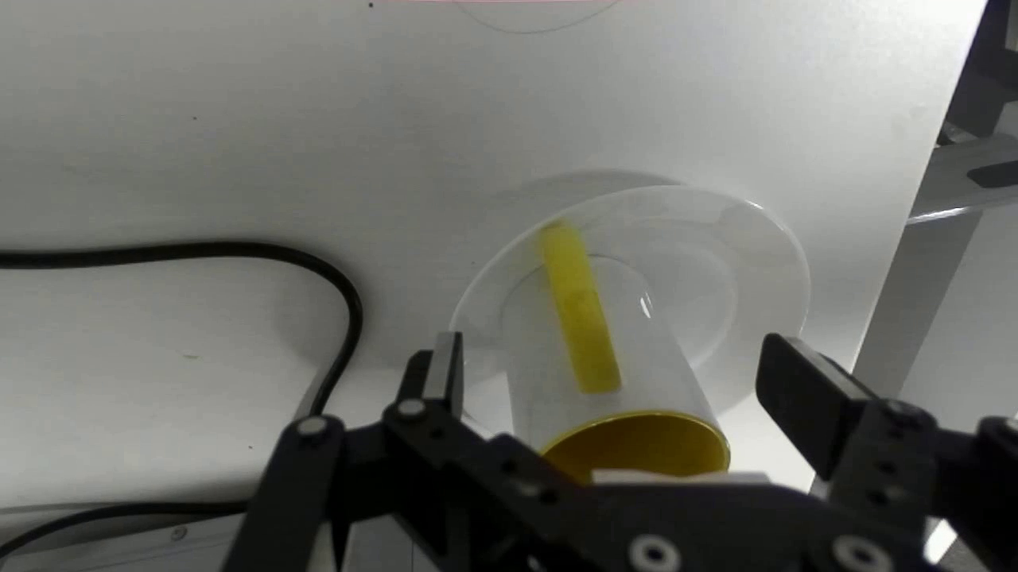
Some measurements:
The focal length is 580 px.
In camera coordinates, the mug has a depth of 0.21 meters.
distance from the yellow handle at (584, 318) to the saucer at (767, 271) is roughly 0.14 meters
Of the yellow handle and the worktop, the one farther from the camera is the worktop.
